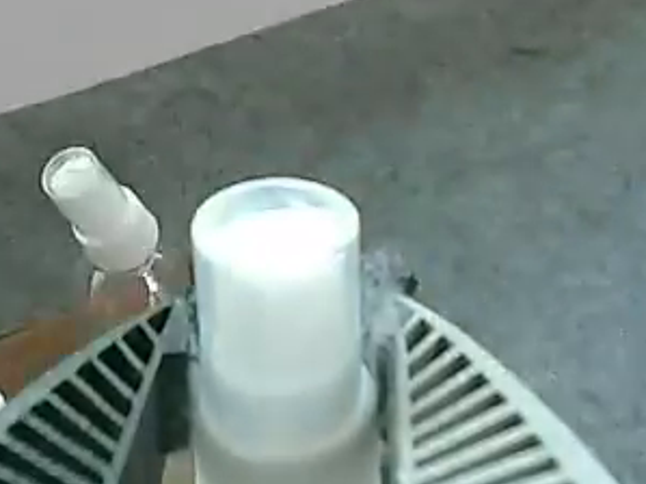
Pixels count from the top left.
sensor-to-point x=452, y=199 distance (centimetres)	54.5
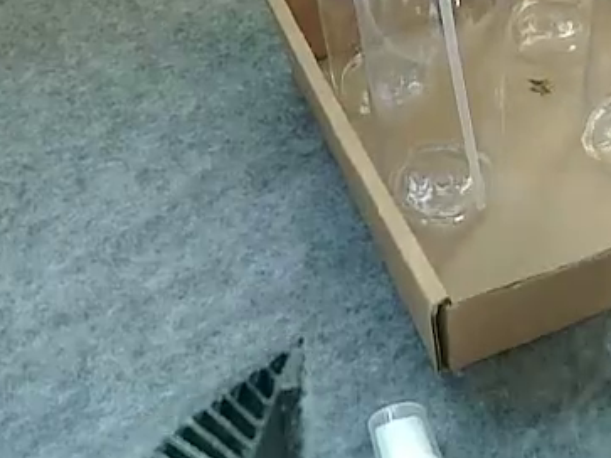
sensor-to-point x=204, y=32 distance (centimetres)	33.3
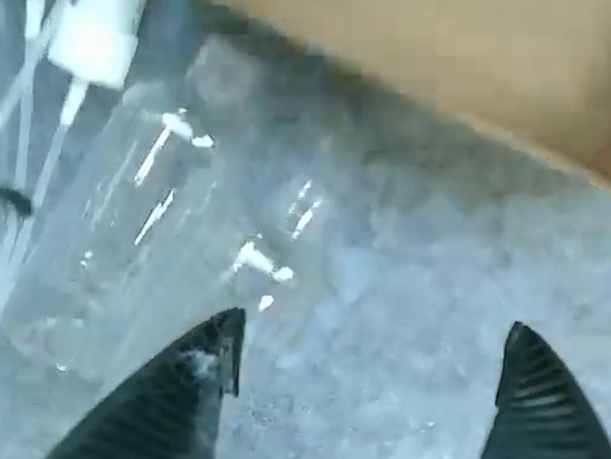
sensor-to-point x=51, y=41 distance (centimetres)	15.9
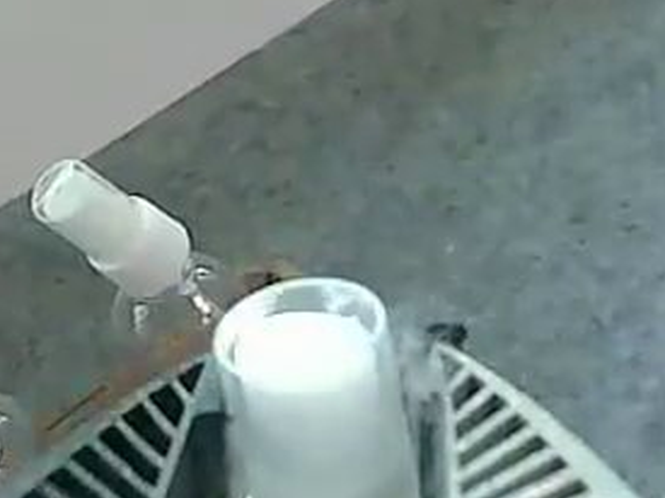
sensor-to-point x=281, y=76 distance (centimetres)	53.0
